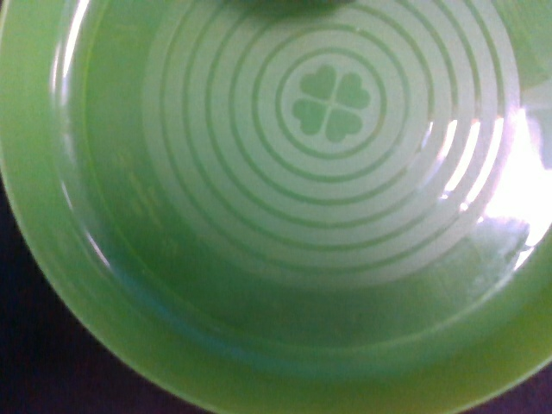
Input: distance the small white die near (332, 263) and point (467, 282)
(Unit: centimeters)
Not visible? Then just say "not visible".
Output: not visible
Input: Give a pixel on a plate, and its distance along the optical axis in centimeters. Not visible? Then just say "not visible".
Output: (172, 284), 15.9 centimeters
